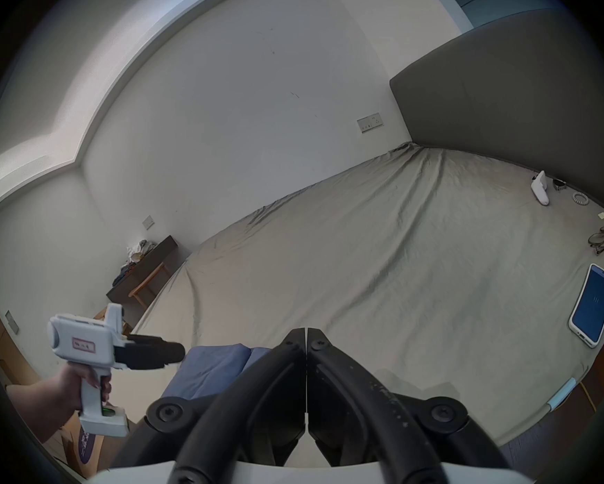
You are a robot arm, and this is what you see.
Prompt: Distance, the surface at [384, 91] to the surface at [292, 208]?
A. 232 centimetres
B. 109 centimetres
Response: B.

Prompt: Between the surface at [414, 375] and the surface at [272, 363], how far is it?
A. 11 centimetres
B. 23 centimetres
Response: B.

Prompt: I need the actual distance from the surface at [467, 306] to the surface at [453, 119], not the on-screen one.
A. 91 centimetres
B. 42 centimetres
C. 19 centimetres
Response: A.

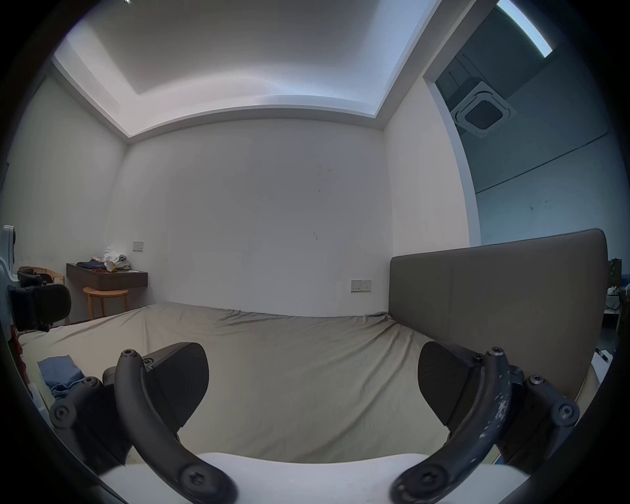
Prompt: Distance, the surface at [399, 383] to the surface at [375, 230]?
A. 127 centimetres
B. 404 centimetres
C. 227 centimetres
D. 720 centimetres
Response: A.

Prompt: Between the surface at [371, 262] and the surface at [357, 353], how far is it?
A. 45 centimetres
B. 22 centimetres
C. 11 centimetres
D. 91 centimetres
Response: D.

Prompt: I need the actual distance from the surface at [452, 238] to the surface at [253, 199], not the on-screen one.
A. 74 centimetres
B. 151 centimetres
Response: B.

